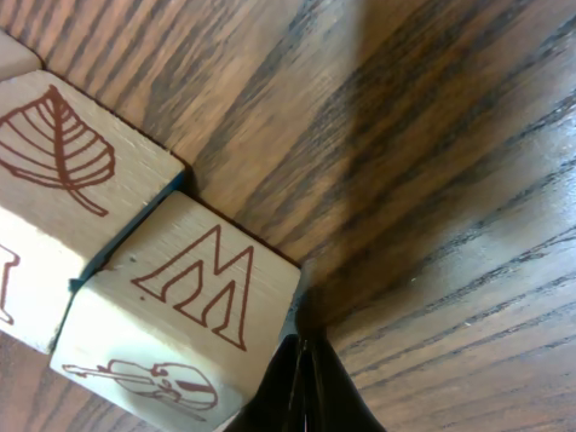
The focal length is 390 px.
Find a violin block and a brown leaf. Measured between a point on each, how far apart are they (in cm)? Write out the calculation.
Violin block: at (168, 343), depth ≈ 6.0 cm
Brown leaf: at (45, 145), depth ≈ 6.1 cm
Gap in the image plane ≈ 3.6 cm
Depth gap = 6.1 - 6.0 = 0.1 cm
Straight-line distance = √(gap in the image plane² + depth gap²) = √(3.6² + 0.1²) = 3.6 cm
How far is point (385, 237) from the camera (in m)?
0.074
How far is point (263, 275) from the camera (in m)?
0.075
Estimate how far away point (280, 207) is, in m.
0.075
